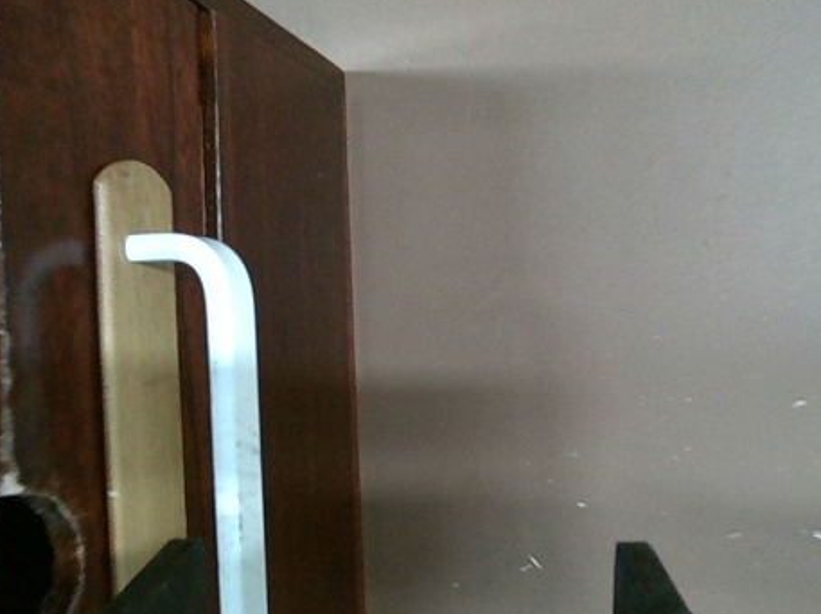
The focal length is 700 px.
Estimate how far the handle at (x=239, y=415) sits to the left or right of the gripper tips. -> Left: 45 millimeters
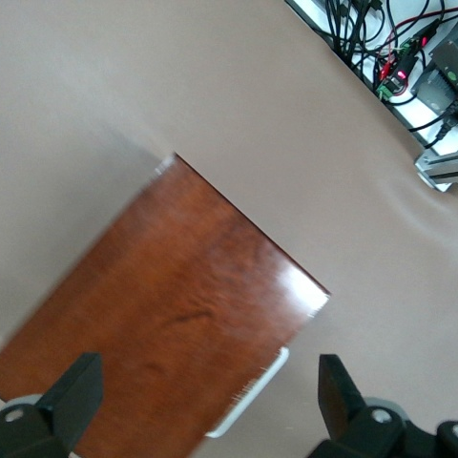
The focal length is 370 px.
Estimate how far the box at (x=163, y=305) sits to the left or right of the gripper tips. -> Left: 72 millimeters
